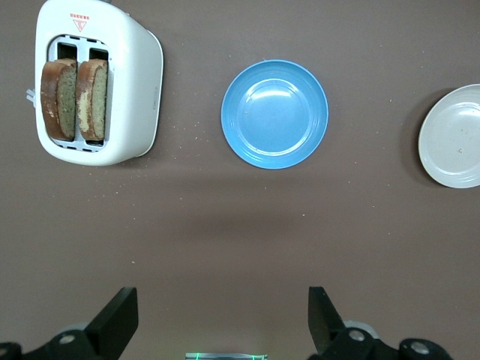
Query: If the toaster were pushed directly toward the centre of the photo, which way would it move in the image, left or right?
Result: right
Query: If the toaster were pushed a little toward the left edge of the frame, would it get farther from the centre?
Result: yes
